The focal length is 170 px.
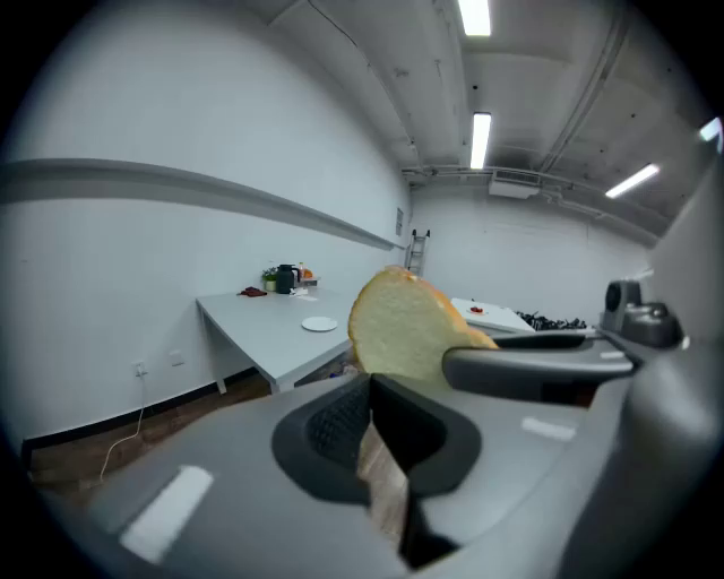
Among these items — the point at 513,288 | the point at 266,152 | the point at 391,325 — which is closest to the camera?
the point at 391,325

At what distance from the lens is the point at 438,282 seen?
11.893 feet

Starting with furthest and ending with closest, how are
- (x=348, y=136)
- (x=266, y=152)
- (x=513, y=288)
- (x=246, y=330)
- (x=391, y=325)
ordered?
(x=513, y=288), (x=348, y=136), (x=266, y=152), (x=246, y=330), (x=391, y=325)

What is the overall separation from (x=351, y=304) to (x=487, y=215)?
3.796m

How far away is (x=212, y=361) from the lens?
0.872 metres

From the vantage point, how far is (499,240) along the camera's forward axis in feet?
9.839

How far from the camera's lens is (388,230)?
9.283ft

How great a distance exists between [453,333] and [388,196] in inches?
118.53

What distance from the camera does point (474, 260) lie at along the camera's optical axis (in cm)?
326.6

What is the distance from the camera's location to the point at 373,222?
92.03 inches

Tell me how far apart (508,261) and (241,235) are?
4.354 meters

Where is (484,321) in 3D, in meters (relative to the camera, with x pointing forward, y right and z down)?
(0.918, 0.746, 0.201)

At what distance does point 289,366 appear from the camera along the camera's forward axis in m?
0.400

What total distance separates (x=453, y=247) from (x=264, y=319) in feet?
12.494

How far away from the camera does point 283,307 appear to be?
0.878m

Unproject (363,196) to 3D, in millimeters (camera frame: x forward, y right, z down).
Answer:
(2001, -4, -1181)

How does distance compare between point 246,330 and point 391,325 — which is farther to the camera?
point 246,330

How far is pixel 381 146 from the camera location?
2190 millimetres

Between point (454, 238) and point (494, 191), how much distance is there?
4.261 ft

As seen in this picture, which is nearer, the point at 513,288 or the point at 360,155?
the point at 360,155

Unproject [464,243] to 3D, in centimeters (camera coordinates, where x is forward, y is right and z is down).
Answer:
(333.5, 217.9, -99.4)

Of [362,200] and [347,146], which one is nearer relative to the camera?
[347,146]

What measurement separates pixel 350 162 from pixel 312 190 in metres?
0.723
